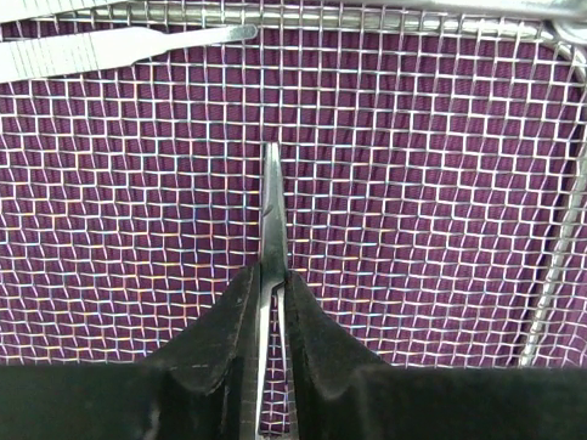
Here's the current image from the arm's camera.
Input: Tell me the distance from the camera to the point at <247, 308>. Report lengths in inches. No need to be exact. Just the number.
Output: 4
Input: If I'm looking through this camera, how far away is the point at <171, 227>, in inches? No need to be exact. Just the number.
Output: 6
Input: Between the point at <171, 227> and the point at <374, 95>, what's the distance, in inches? No need to be exact. Just the number.
Output: 3
Input: depth of the point at <96, 213>
Report lengths in inches. No need to be exact. Just the number.
Output: 6
Input: In this image, is the point at <322, 368> over 5 inches away from the camera? (yes/no)
Output: No.
Input: What's the depth to the point at <509, 185>, in inches? No need to be exact. Just the number.
Output: 6
Input: what's the real distance the point at <247, 308> to the point at <509, 185>
Report lengths in inches. No need to be exact. Just the number.
Output: 3
Input: Which object lies further away from the lens, the point at <374, 95> or the point at <449, 294>?
Output: point at <449, 294>
